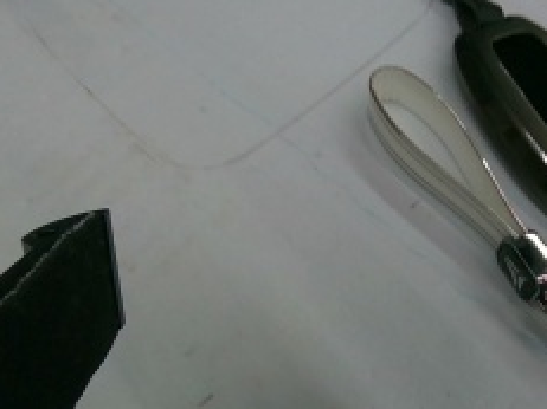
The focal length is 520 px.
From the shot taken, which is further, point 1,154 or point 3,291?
point 1,154

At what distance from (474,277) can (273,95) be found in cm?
9.9

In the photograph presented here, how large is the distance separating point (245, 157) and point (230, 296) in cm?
5.2

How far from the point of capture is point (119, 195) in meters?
0.18

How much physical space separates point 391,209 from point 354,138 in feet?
0.10

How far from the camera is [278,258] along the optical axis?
6.41 inches

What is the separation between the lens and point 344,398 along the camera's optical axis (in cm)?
13.9

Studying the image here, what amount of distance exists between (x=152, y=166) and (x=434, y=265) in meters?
0.10

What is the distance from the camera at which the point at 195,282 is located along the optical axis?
163mm

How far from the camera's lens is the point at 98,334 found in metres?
0.09

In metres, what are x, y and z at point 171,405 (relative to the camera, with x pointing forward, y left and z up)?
(0.145, 0.028, -0.056)

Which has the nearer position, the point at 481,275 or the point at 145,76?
the point at 481,275

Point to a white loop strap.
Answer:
(472, 195)

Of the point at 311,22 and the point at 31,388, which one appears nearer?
the point at 31,388

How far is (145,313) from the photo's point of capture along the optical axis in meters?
0.16

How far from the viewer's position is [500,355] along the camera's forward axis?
13.9cm

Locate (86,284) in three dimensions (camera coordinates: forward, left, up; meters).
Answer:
(0.084, 0.030, -0.013)

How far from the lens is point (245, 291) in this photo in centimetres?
15.9
